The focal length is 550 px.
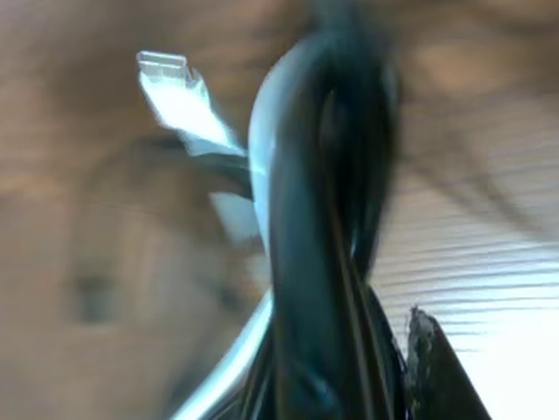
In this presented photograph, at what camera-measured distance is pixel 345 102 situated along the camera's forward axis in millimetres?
202

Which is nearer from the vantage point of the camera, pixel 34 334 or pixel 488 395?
pixel 488 395

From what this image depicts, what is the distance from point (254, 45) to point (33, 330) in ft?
0.712

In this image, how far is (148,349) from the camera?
284mm

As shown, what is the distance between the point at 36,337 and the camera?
33.9 centimetres

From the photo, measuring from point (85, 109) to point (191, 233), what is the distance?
0.292 ft

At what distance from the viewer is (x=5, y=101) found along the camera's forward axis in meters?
0.331

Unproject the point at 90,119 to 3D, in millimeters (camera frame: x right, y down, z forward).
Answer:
(-91, -45, 290)

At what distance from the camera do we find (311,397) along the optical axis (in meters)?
0.070

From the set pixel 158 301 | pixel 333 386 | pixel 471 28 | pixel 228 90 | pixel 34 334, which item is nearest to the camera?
pixel 333 386

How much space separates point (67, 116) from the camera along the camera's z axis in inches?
11.82

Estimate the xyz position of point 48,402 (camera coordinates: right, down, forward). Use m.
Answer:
(-0.126, 0.107, 0.339)

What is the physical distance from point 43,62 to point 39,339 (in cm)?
15.2

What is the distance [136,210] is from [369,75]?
0.448 ft

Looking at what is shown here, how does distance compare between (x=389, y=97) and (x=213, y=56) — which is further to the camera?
(x=213, y=56)

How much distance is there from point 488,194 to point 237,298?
0.120m

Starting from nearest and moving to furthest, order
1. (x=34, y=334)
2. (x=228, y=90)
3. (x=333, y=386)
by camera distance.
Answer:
(x=333, y=386) < (x=228, y=90) < (x=34, y=334)

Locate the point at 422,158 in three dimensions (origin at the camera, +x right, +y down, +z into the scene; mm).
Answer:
(50, -18, 187)

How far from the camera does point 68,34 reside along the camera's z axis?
11.51 inches

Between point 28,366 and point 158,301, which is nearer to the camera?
point 158,301

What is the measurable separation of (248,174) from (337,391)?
0.167m

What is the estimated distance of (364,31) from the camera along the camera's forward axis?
0.194 m

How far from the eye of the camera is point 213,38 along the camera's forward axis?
237mm
